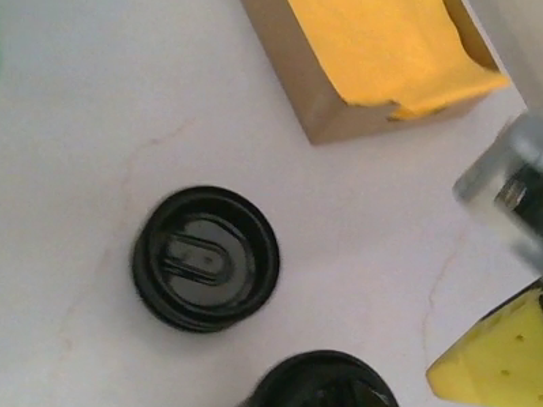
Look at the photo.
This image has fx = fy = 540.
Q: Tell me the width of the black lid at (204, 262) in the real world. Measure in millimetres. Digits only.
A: 85
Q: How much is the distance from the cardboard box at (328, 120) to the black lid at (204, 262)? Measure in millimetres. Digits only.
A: 169
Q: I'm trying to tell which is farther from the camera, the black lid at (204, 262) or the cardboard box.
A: cardboard box
